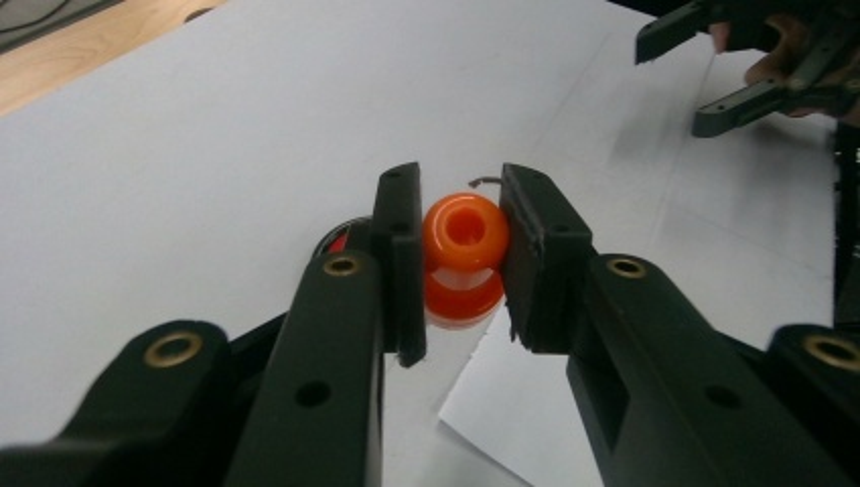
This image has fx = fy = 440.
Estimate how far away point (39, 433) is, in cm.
17.8
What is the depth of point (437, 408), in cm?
20.1
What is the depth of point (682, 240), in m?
0.274
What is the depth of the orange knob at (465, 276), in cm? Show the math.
Real size ≈ 3.4 cm
Endpoints: (465, 193), (465, 325)
Size in the image = 325 - 193 = 132 px
Distance from the camera = focal length · real size / size in the image = 440 · 3.4 / 132 = 11.3 cm
